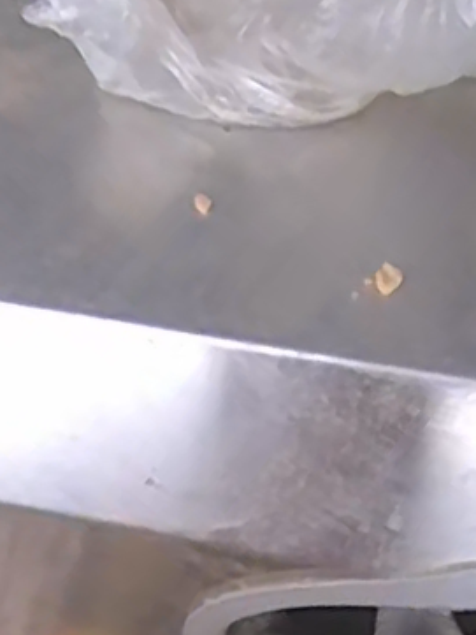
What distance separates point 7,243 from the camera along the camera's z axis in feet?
0.830

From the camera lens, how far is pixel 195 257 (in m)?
0.250

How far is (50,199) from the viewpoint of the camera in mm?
263

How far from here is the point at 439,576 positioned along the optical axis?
0.236m

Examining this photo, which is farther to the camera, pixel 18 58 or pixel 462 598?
pixel 18 58

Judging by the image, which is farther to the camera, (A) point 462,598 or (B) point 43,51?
(B) point 43,51

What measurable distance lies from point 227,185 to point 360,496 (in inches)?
3.38

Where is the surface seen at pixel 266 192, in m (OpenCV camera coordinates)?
(0.007, -0.031, 0.263)

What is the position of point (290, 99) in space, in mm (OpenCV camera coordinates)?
(13, -54, 262)

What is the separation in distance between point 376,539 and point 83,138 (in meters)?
0.128

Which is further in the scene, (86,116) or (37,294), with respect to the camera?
(86,116)

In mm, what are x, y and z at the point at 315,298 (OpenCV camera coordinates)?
(18, -4, 241)

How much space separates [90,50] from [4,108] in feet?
0.129

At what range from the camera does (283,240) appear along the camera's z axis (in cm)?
25.2

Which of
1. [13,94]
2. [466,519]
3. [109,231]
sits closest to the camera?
[466,519]

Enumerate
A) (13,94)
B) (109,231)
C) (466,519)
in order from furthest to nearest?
(13,94) > (109,231) > (466,519)

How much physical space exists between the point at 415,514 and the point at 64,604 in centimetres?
55.5

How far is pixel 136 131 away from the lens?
0.279m

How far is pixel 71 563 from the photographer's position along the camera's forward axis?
765 millimetres

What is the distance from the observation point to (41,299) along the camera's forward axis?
0.807 feet

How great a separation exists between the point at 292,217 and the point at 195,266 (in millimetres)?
28

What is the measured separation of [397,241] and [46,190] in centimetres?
8.9

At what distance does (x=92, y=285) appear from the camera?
24.7 centimetres
